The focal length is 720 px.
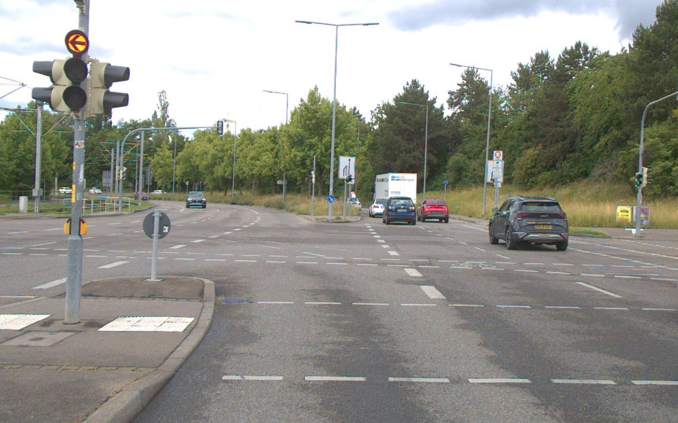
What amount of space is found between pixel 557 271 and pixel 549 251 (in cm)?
678

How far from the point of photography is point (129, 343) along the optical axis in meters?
7.16

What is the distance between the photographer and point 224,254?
18.2 m

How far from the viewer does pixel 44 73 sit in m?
7.99

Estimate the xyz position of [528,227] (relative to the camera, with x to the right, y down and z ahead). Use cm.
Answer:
(573, 45, 2144)

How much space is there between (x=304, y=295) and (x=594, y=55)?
212 feet

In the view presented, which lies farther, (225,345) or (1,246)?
(1,246)

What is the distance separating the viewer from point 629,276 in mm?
14260

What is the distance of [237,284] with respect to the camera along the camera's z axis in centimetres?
1194

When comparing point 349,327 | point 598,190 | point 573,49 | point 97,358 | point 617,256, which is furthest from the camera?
point 573,49

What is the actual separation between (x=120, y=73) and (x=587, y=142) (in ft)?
209

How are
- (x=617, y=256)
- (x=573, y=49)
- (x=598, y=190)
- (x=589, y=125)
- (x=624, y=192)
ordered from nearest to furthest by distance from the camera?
(x=617, y=256) → (x=624, y=192) → (x=598, y=190) → (x=589, y=125) → (x=573, y=49)

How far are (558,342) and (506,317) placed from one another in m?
1.57

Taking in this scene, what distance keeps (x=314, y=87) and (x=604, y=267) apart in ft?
161

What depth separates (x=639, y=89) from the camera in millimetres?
53654

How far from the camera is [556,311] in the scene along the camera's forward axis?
968cm

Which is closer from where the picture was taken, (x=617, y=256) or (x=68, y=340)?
(x=68, y=340)

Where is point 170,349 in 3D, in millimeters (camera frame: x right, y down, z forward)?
(-1599, 1255, 6905)

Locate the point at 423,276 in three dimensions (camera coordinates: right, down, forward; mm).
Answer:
(1621, 1188, 13723)

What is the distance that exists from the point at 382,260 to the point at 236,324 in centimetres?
890

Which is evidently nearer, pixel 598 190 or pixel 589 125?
pixel 598 190

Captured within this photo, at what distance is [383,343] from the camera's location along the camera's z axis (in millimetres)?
7428

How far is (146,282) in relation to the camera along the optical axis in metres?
11.1
